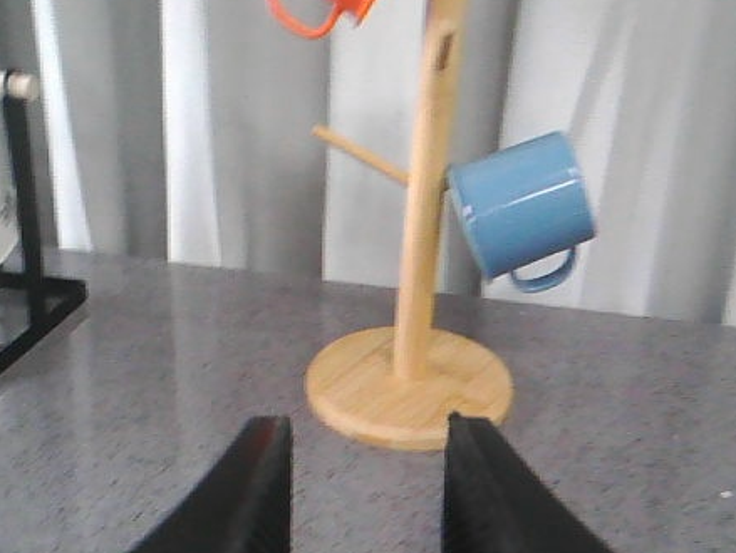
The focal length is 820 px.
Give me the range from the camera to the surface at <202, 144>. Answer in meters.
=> 0.656 meters
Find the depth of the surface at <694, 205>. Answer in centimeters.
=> 59.5 centimeters
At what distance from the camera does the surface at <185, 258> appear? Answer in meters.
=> 0.698 meters
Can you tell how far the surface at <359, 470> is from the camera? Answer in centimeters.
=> 44.8 centimeters
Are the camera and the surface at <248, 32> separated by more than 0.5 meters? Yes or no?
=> yes
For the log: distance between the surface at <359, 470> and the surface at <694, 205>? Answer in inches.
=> 12.7 inches
